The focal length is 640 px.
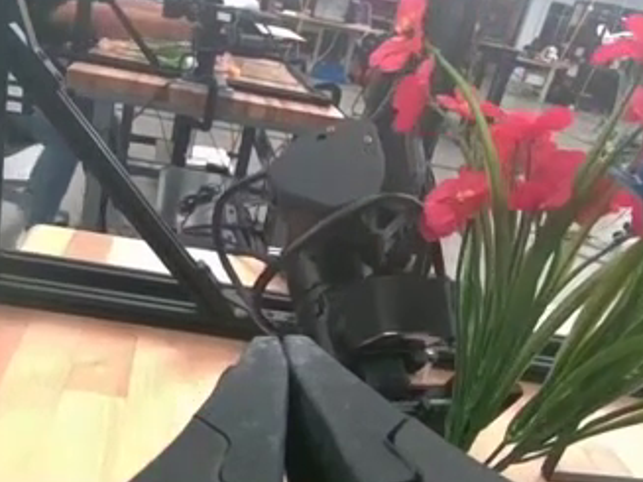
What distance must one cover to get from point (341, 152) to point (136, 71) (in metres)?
1.505

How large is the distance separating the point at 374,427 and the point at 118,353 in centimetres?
47.0

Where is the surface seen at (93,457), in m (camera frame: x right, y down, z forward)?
(-0.148, 0.141, 0.393)

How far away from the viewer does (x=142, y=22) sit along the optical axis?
5.922 ft

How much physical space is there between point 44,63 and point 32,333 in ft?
0.708

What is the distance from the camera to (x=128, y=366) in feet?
1.614

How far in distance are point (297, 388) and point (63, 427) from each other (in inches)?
15.05

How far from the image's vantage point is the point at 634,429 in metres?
0.606

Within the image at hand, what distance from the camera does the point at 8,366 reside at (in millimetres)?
449

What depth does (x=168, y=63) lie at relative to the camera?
1.790 m

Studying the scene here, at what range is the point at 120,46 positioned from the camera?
182.0 centimetres

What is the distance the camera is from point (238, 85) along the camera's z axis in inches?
68.46

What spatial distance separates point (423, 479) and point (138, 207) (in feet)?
1.584

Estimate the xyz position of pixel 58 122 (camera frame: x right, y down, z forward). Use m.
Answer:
(-0.207, -0.093, 0.479)

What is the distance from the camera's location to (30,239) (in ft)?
2.129

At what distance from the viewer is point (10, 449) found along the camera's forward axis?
0.378 m

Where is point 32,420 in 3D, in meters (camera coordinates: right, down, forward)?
(-0.196, 0.122, 0.407)

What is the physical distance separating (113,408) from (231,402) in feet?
1.317
